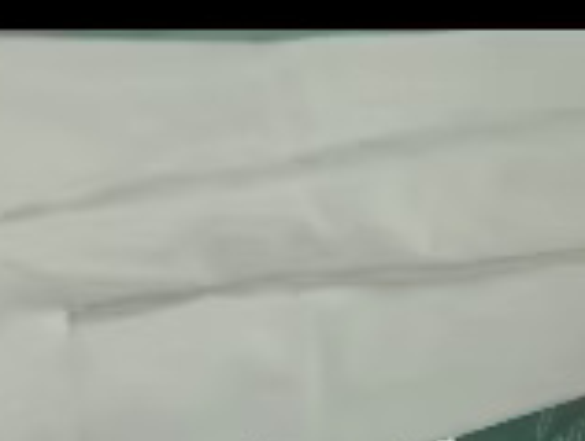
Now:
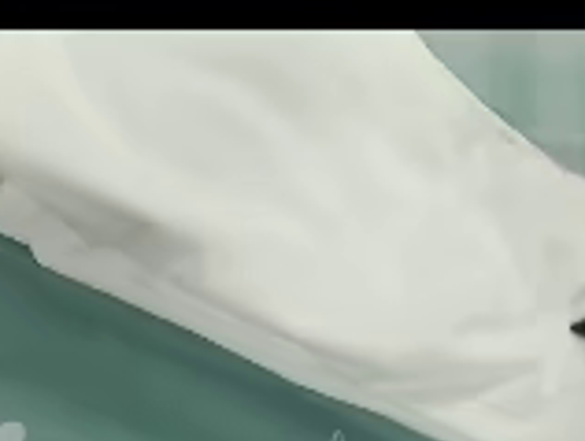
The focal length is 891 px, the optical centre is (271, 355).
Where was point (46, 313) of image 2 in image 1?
out of view
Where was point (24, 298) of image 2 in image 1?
out of view
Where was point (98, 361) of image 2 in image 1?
out of view
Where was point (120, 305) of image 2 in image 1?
out of view
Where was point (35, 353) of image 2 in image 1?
out of view
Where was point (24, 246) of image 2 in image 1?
out of view
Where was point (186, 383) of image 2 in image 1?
out of view
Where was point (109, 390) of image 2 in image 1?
out of view
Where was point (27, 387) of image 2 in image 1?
out of view
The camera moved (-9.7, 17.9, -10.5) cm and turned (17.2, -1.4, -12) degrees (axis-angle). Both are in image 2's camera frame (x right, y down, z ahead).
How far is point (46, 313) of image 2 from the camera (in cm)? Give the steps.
In image 1: out of view, so can't triangulate
Estimated depth: about 31.6 cm
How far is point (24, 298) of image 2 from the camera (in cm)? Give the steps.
In image 1: out of view, so can't triangulate
Estimated depth: about 31.2 cm
